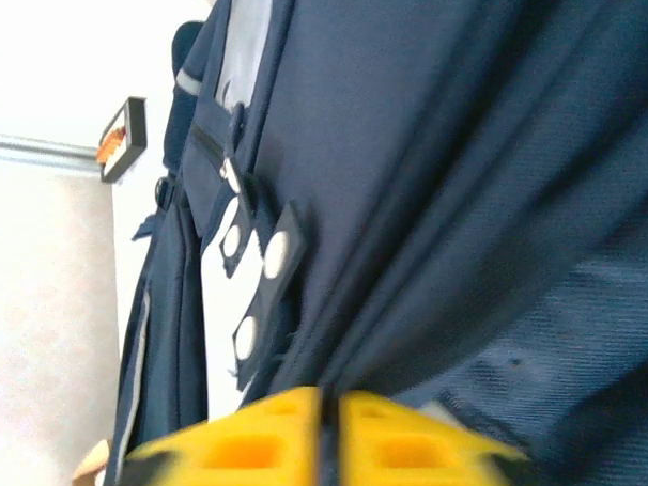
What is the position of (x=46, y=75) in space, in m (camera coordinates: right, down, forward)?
(-0.316, -0.191, 0.480)

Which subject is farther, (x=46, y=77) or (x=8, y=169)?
(x=8, y=169)

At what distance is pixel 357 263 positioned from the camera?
101 mm

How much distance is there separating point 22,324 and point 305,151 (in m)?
0.647

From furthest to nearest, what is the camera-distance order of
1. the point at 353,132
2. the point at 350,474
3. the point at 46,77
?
the point at 46,77 > the point at 353,132 > the point at 350,474

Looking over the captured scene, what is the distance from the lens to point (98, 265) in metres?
0.685

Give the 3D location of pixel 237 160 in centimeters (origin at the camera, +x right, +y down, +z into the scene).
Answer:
(-3.9, -3.8, 19.4)

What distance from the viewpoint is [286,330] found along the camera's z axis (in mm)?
124

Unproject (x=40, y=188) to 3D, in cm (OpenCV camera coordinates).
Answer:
(-44.2, -8.5, 65.4)

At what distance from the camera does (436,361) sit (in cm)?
8.6

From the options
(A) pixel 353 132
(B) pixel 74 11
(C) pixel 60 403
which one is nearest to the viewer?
(A) pixel 353 132

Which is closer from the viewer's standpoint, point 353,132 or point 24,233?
point 353,132

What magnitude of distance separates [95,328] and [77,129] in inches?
12.03

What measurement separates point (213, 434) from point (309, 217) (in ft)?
0.238

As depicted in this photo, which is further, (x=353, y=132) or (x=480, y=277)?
(x=353, y=132)

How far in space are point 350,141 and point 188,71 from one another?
0.838 ft

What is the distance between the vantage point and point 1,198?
618 mm

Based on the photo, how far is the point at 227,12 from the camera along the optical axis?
0.259m

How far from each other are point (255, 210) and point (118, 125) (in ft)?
1.635

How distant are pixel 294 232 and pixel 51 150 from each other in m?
0.686

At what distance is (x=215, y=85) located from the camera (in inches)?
10.40

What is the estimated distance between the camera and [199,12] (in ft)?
1.329

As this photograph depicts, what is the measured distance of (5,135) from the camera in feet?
2.003
